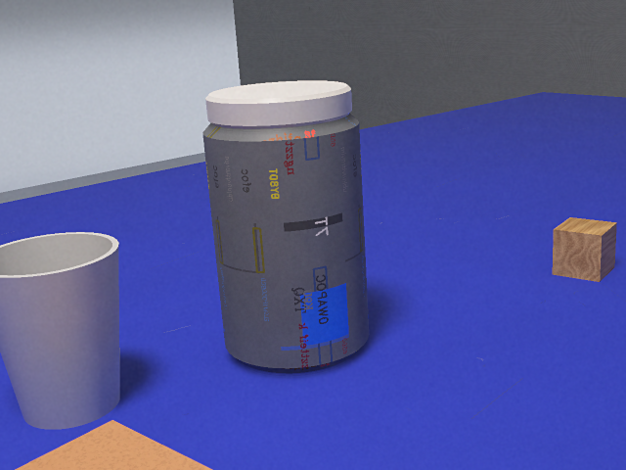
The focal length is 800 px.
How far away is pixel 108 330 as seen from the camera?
0.391 metres

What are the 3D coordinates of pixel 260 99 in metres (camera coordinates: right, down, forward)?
(-0.026, -0.066, 0.389)

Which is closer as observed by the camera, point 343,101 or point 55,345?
point 55,345

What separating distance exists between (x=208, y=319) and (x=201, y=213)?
0.268m

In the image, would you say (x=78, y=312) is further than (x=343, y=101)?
No

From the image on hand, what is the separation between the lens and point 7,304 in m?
0.365

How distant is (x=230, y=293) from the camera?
1.410 ft

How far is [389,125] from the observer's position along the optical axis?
118.6 cm

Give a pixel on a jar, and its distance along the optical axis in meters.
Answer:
[288,223], 0.402 meters

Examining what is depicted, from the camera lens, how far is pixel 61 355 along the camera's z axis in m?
0.376

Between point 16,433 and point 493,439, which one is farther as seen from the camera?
point 16,433

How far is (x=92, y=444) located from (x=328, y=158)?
0.174 meters

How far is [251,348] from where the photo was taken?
42.9 centimetres

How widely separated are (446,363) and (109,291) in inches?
7.18

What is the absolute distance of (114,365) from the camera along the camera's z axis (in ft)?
1.322

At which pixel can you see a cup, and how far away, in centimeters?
(56, 323), 36.9 centimeters

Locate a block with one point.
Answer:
(584, 249)

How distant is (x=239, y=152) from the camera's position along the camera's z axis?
396 mm

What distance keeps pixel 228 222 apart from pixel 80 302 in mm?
86

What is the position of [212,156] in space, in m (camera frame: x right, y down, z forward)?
(-0.052, -0.041, 0.411)
